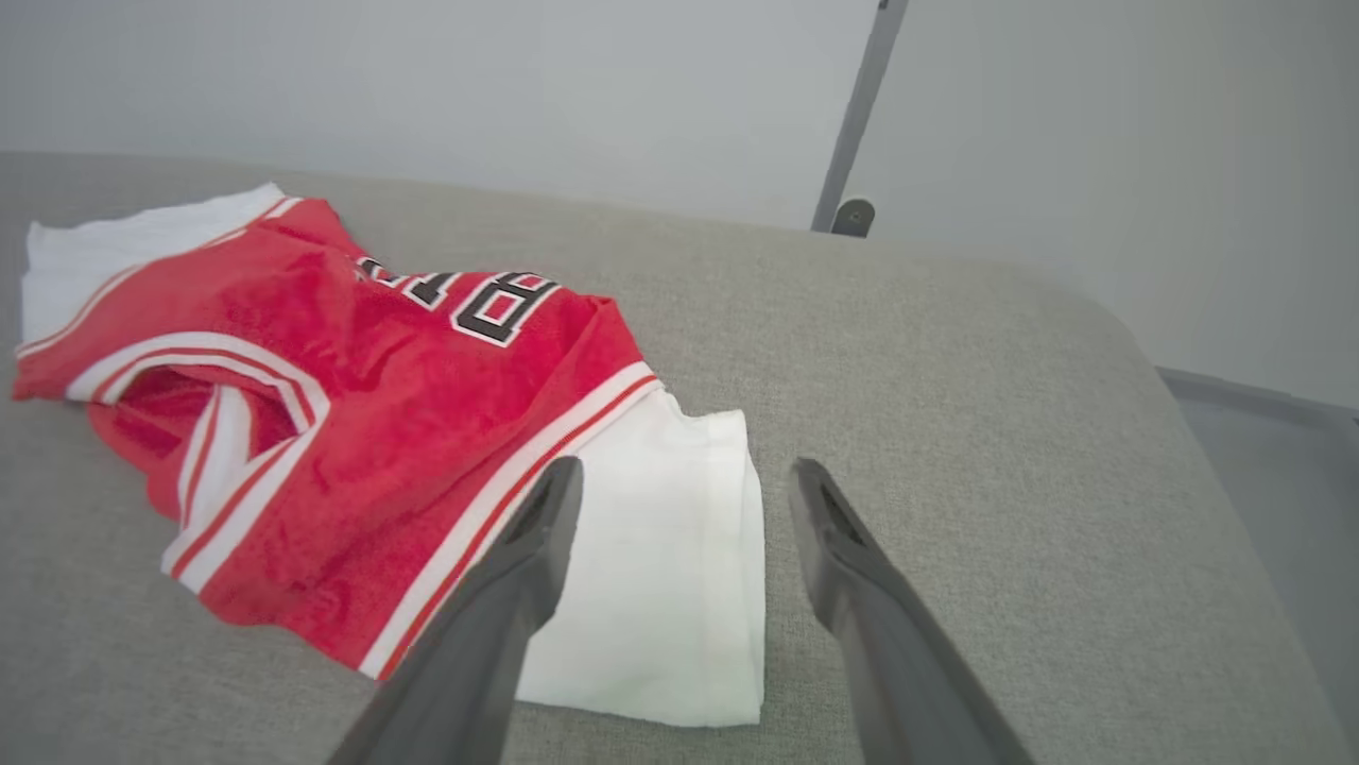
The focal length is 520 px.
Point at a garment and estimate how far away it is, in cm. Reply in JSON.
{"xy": [342, 402], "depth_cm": 21.1}
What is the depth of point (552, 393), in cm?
22.8
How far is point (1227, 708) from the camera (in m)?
0.201
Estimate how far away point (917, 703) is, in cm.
6.1
